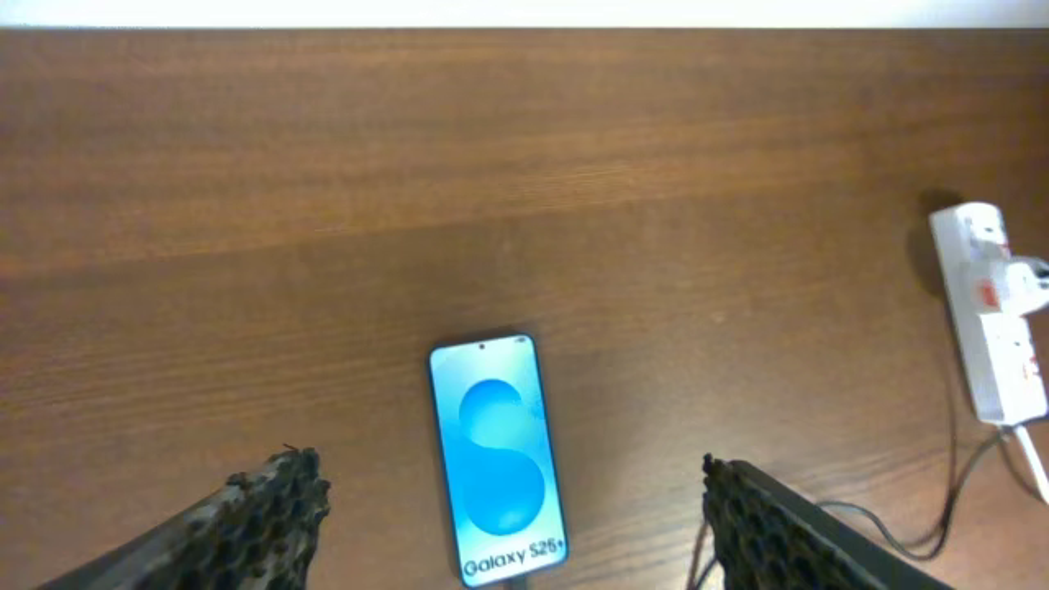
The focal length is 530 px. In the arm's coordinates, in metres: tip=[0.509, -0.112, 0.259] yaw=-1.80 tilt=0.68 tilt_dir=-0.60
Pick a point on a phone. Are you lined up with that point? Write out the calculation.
Phone: pixel (504, 497)
Spot straight below the gripper: (408, 412)
Gap right in the image ≈ 0.064 m
Gap up in the image ≈ -0.055 m
Image right, in the arm's axes = (cos(yaw), sin(yaw)) = (cos(-1.80), sin(-1.80)) = (-0.227, -0.974)
Image up, in the arm's axes = (-sin(yaw), cos(yaw)) = (0.974, -0.227)
Move = gap right · image right + gap up · image up = 0.064 · (-0.227, -0.974) + (-0.055) · (0.974, -0.227) = (-0.068, -0.050) m
Goal = tip + move = (0.509, -0.112) + (-0.068, -0.050) = (0.441, -0.162) m
Length of the move = √((-0.068)² + (-0.050)²) = 0.084 m
Lined up (within 0.02 m)? 0.084 ≥ 0.02, so no
